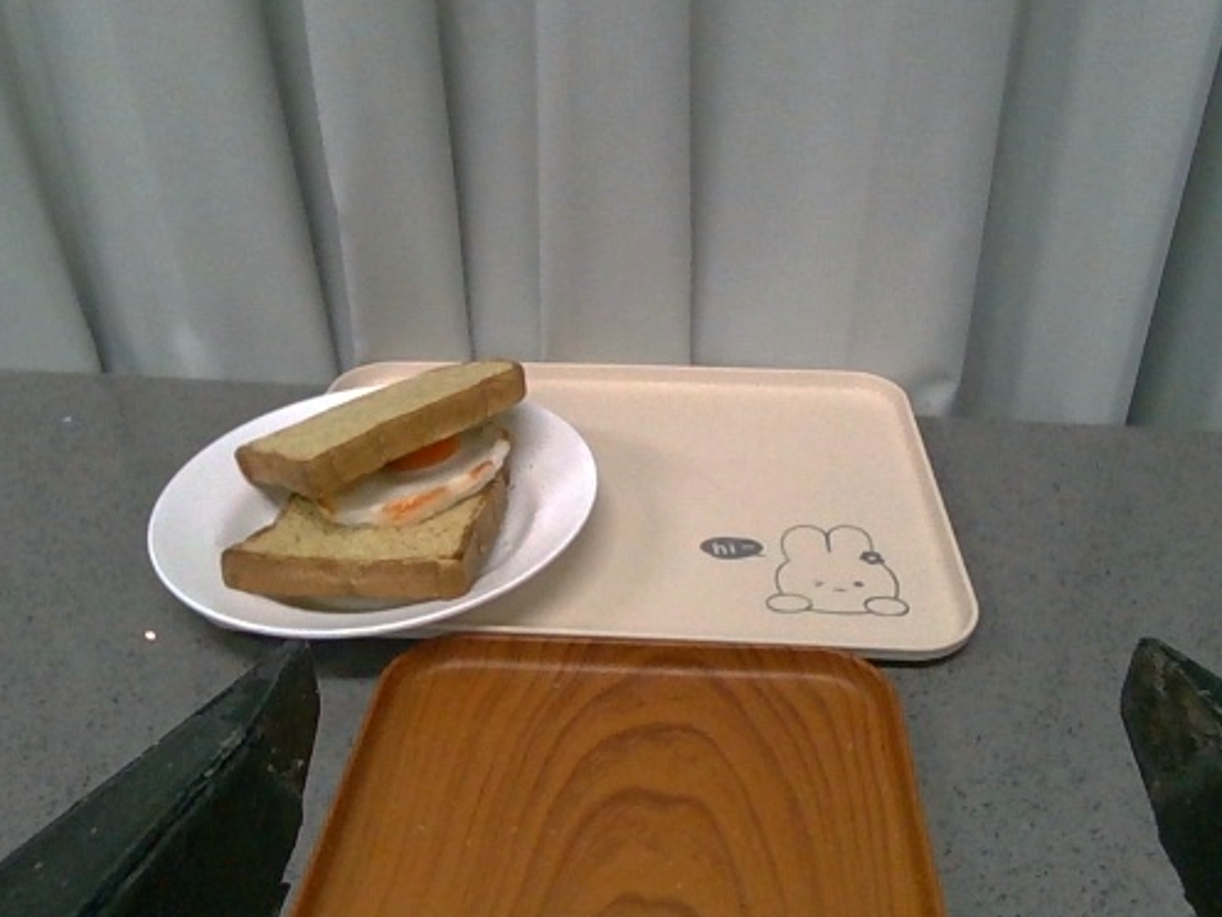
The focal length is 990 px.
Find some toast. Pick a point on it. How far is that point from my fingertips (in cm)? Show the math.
Where the fingertips would meet: pixel (697, 663), depth ≈ 10.0 cm
Toast: pixel (314, 457), depth ≈ 47.4 cm
Forward = object depth - fingertip depth = 47.4 - 10.0 = 37.4 cm
Right of the fingertips ≈ -15.5 cm
Down from the fingertips ≈ -1.6 cm
Total distance = sqrt(forward^2 + right^2 + down^2) = sqrt(37.4^2 + (-15.5)^2 + (-1.6)^2) = 40.5 cm
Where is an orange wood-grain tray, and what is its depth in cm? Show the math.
Location: (622, 831)
Opposite edges: (326, 829), (925, 829)
Size in pixels = 925 - 326 = 599 px
True size ≈ 22.3 cm
Distance = focal length * true size / size in pixels = 990 * 22.3 / 599 = 36.9 cm
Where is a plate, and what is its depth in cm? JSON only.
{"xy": [210, 506], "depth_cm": 52.4}
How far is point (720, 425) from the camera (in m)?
0.624
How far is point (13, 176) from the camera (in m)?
0.642
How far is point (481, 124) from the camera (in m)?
0.598
